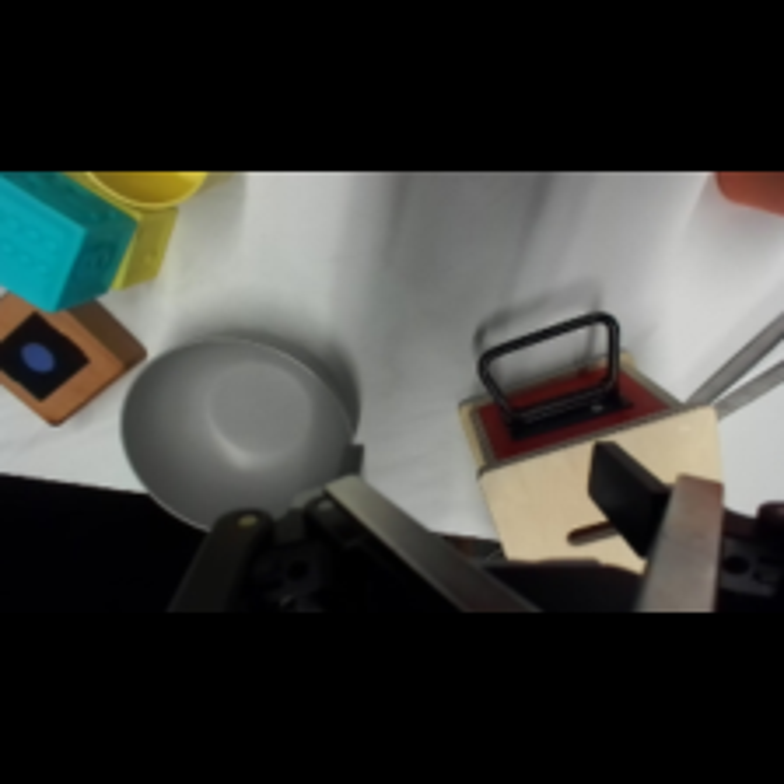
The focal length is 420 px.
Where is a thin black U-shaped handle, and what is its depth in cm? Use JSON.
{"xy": [603, 397], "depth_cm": 31.8}
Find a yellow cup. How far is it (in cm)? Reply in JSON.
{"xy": [134, 190], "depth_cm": 26.5}
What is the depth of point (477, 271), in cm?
33.5
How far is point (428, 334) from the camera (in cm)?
35.6
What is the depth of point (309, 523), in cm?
10.6
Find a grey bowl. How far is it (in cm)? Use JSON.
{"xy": [215, 428], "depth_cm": 38.7}
